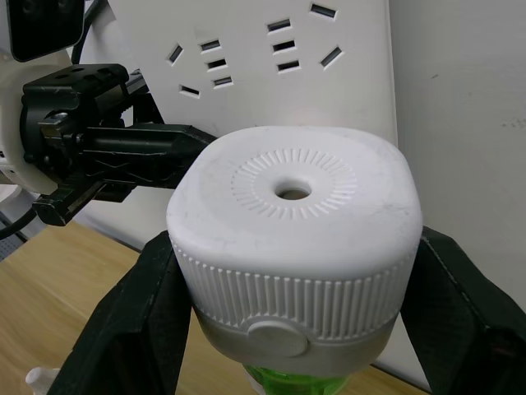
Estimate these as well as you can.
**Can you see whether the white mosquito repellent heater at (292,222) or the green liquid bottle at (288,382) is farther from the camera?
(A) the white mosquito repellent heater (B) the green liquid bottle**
(B) the green liquid bottle

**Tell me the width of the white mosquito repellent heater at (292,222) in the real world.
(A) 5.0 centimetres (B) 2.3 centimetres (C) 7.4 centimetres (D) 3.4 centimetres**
(A) 5.0 centimetres

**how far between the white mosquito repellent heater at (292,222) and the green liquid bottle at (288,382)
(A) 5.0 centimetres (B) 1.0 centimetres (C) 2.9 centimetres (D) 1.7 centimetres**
(A) 5.0 centimetres

